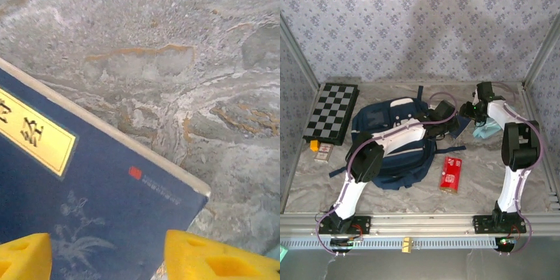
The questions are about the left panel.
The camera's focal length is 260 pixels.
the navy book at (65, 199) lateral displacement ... left: 0.03 m
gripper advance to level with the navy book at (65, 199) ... 0.06 m
